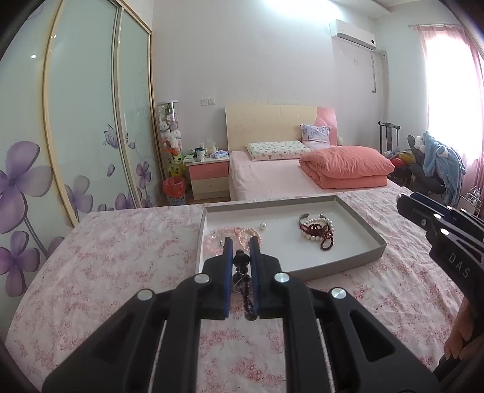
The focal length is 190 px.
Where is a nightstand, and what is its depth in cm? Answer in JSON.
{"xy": [209, 175], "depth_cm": 202.4}
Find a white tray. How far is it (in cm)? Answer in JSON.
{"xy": [358, 245], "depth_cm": 30.4}
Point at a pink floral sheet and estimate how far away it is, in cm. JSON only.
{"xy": [116, 254], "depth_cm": 31.1}
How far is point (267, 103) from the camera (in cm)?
208.1
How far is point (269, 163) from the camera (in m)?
1.774
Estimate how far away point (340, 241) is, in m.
0.320
